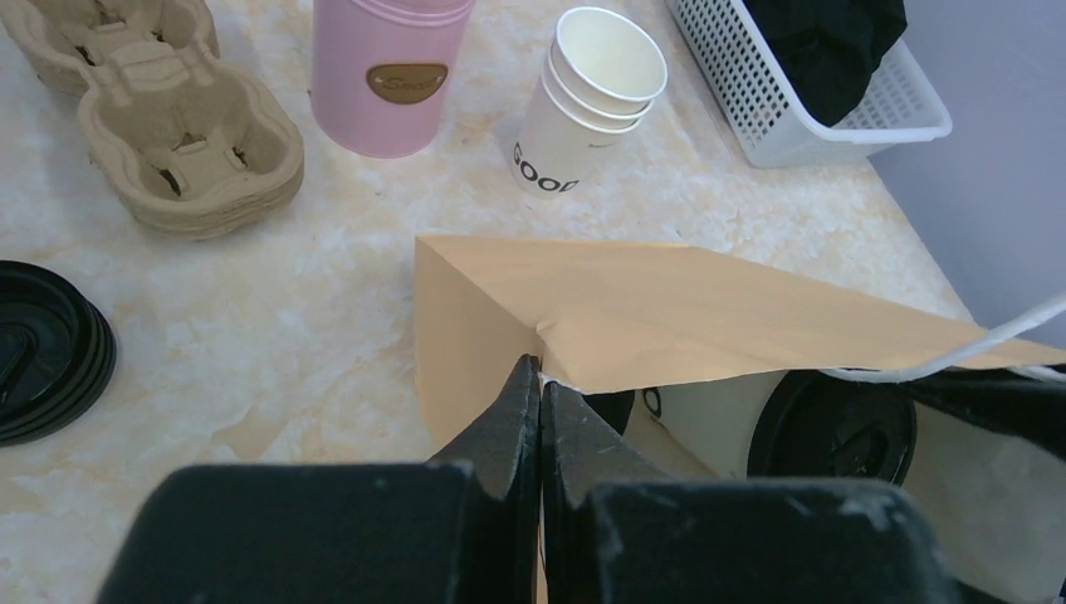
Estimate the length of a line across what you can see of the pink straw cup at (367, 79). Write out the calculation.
Physical size ≈ 10.4 cm
Edge pixels: (312, 79), (450, 79)
Apparent size = 450 - 312 = 138 px
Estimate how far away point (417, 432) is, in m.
0.372
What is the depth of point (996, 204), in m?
0.676
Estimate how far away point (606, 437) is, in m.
0.092
